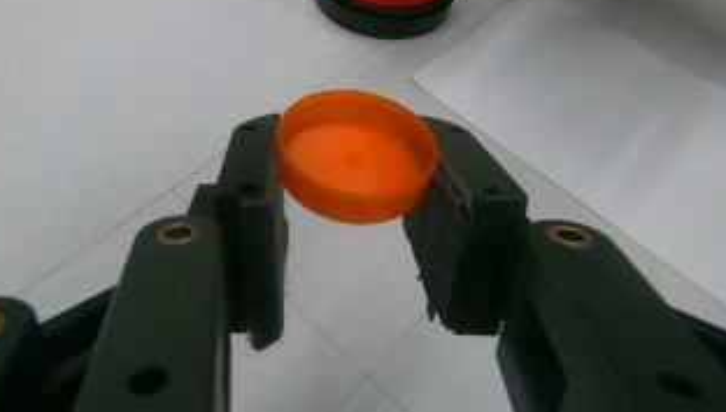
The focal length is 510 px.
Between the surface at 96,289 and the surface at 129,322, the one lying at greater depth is the surface at 96,289.
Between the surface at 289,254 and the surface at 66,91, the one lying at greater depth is the surface at 66,91.
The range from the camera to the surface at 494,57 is 9 inches.
